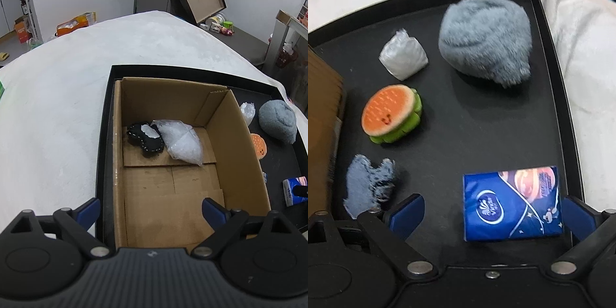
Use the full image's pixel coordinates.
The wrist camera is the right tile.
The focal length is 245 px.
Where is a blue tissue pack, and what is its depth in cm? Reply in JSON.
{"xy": [512, 204], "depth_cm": 17.2}
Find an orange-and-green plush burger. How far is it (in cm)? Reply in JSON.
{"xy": [391, 114], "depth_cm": 20.3}
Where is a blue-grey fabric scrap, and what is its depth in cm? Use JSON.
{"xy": [367, 181], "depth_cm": 19.0}
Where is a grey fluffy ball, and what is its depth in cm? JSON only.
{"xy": [486, 41], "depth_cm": 18.7}
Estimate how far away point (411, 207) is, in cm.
11.2
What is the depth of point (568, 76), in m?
0.23
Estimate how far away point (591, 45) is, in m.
0.24
